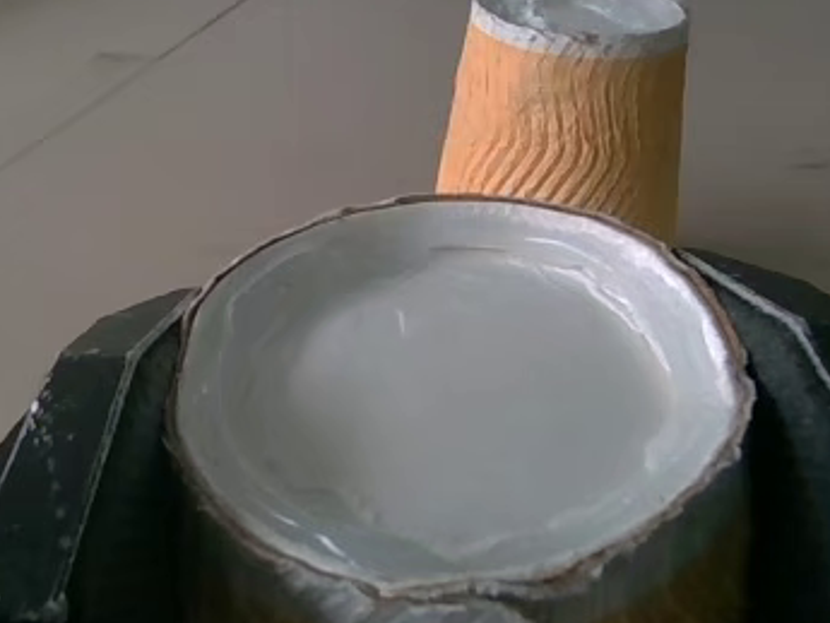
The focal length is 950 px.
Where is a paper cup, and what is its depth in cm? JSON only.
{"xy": [460, 412], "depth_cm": 7.7}
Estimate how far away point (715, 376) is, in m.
0.074
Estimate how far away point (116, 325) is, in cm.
8.7
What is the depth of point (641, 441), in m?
0.071
